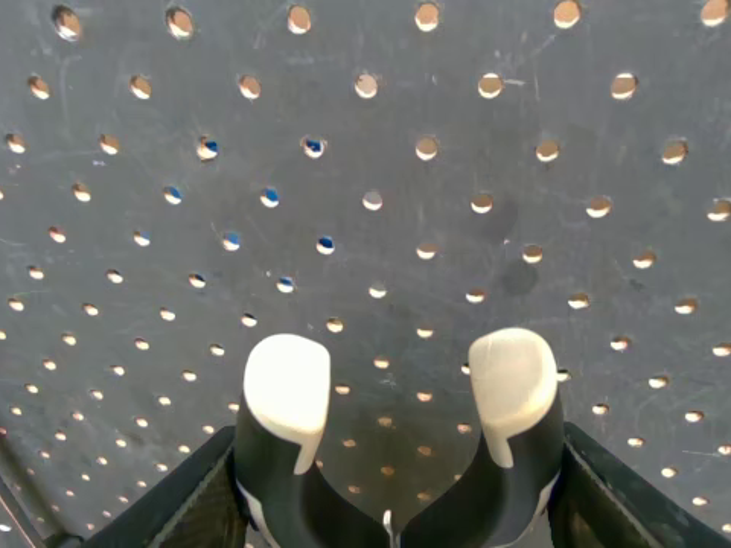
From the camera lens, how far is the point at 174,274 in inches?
5.80

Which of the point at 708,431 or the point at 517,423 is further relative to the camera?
the point at 708,431

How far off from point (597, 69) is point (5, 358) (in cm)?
21.0

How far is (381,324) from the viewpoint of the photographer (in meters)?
0.14

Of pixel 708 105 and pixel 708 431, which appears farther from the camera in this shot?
pixel 708 431

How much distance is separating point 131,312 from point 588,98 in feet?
0.47

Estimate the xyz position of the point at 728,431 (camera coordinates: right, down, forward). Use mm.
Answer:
(107, 46, 140)

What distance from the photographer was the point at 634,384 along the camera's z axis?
0.14 metres

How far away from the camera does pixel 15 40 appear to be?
0.391ft

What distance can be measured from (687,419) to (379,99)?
12.6 cm

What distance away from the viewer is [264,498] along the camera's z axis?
0.08 meters

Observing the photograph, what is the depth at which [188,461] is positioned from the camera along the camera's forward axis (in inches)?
3.52

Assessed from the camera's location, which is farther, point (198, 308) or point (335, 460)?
point (335, 460)

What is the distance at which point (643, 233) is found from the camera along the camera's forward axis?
0.375 ft

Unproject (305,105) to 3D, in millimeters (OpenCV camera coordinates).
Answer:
(-14, -39, 114)

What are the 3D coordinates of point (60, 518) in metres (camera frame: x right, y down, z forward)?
(-0.147, 0.118, 0.241)

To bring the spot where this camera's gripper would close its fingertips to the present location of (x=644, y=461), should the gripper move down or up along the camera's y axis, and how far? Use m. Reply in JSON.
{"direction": "down", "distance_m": 0.024}

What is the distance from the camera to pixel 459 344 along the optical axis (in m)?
0.14

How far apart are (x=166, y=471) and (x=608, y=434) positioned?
0.420ft

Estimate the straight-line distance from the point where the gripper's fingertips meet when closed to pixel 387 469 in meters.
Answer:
0.09

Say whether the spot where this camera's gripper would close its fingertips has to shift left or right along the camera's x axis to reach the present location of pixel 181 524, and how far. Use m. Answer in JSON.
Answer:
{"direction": "left", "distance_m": 0.032}

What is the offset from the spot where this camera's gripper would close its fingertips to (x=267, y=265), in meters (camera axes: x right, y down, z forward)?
(-0.031, -0.038, 0.043)

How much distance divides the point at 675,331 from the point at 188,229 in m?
0.13

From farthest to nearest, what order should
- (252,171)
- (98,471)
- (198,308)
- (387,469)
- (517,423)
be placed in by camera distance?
1. (98,471)
2. (387,469)
3. (198,308)
4. (252,171)
5. (517,423)

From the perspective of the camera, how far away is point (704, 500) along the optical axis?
6.16 inches

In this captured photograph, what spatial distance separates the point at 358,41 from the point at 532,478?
0.302 ft

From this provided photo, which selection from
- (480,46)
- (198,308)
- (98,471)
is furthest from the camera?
(98,471)
